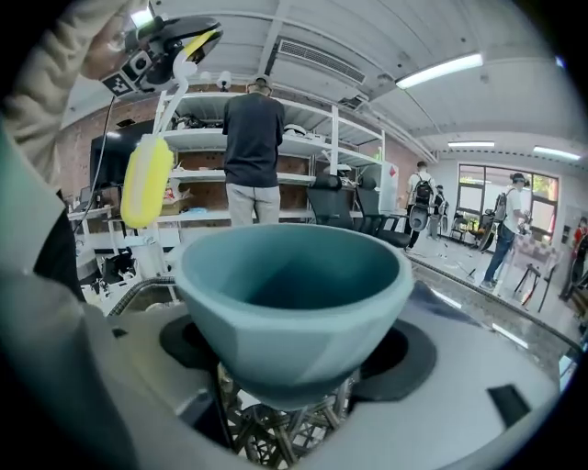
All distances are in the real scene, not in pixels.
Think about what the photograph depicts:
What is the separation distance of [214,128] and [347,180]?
165.0 cm

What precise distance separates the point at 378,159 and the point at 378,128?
1499 mm

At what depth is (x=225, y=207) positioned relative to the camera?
1.875 meters

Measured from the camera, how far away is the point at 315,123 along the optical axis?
1658mm

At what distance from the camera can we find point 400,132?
2.328m

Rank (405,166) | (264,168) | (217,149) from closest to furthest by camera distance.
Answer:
(264,168) → (217,149) → (405,166)

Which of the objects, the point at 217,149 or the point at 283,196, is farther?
the point at 283,196

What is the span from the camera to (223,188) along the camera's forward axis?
180.2cm

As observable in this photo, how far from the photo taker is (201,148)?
4.863ft

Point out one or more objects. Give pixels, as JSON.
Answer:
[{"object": "teal cup", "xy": [291, 294]}]

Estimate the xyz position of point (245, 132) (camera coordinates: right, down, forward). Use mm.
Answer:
(-307, -656, 768)

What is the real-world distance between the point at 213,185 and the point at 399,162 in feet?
14.185

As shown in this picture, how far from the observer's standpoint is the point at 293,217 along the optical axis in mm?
1579

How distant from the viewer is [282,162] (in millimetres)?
1990

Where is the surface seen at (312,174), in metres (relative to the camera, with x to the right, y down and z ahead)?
(0.328, -0.935, 2.138)

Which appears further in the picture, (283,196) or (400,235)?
(283,196)

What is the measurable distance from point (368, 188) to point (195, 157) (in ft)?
7.764

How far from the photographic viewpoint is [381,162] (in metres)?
1.831
